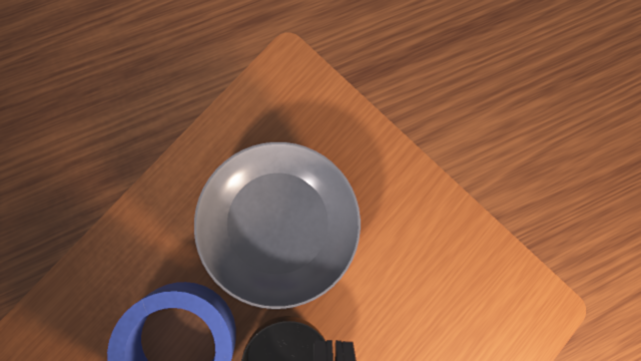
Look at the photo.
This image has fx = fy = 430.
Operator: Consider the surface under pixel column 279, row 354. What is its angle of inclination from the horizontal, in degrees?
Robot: ~0°.
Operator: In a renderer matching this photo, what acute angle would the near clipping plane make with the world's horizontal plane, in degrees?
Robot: ~8°.
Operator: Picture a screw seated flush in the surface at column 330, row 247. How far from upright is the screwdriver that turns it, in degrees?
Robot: ~34°.
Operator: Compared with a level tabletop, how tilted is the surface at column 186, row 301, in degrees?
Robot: ~0°.
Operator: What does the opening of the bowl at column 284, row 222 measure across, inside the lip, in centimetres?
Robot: ~14.8 cm.
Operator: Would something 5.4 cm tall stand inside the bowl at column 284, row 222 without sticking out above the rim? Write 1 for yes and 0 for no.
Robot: 0
